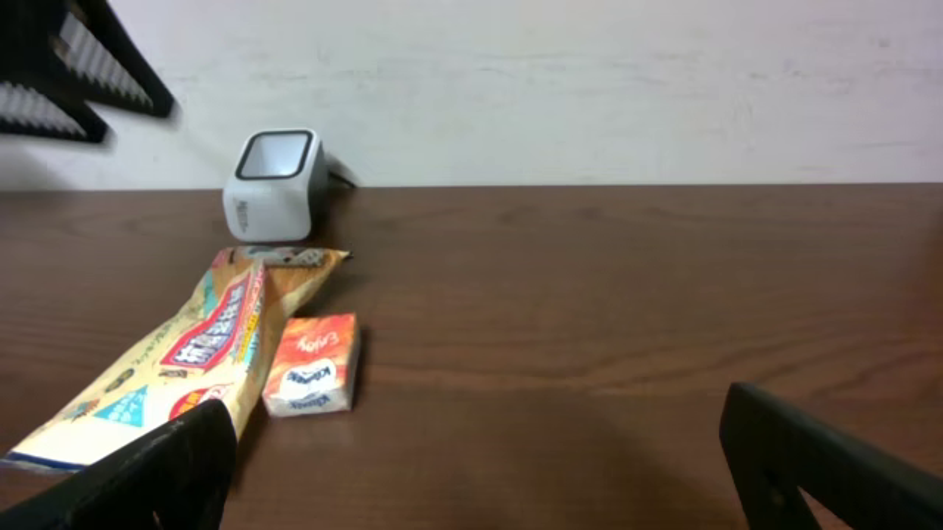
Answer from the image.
The lateral move that lines the hand up with the small orange box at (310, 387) is 10 cm left.
The lateral shift required before the jaws line up with the yellow snack bag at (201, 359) is 17 cm left.
The white barcode scanner sits 44 cm from the gripper's fingertips.
Depth-wise, along the approach, the small orange box lies in front of the fingers by 16 cm.
Along the tool axis, the yellow snack bag sits beyond the tool tip by 18 cm.
